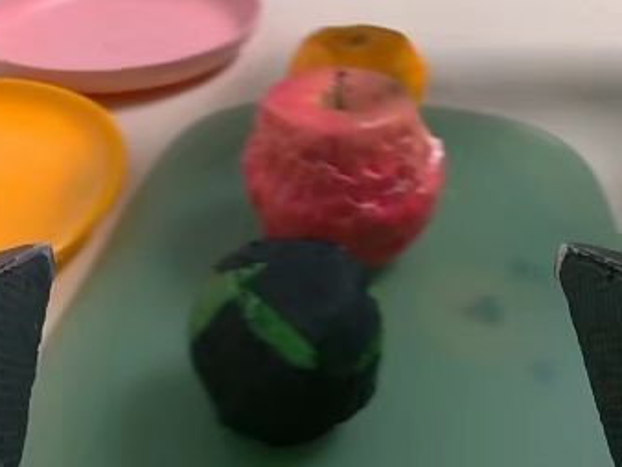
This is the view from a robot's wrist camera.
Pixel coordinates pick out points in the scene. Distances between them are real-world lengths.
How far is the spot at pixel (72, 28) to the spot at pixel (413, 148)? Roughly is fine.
31 cm
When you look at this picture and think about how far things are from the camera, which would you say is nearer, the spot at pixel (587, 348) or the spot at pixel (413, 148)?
The spot at pixel (587, 348)
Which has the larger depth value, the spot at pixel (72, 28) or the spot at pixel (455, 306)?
The spot at pixel (72, 28)
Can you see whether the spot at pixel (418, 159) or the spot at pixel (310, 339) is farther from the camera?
The spot at pixel (418, 159)
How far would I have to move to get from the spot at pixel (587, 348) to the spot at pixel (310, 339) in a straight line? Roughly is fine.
10 cm
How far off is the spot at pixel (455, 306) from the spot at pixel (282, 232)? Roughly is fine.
7 cm
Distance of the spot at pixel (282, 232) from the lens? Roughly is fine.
26 cm
